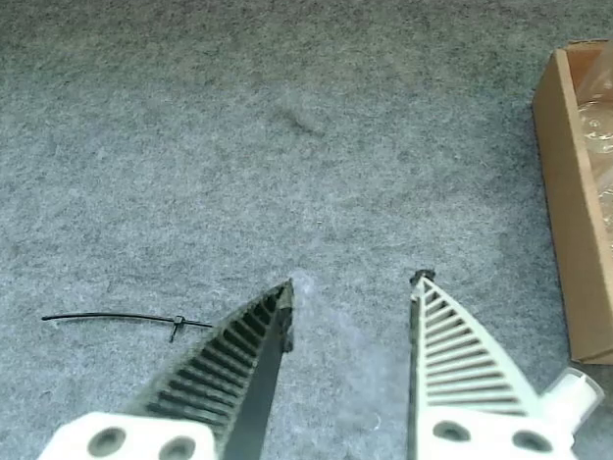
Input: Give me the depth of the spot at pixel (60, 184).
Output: Close to 10.7 inches.
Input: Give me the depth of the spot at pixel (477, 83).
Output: Close to 10.6 inches.
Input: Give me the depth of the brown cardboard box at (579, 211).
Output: Close to 7.7 inches.
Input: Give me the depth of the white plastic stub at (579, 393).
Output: Close to 7.3 inches.
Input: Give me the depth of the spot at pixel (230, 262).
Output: Close to 9.5 inches.
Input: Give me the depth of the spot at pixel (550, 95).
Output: Close to 9.1 inches.
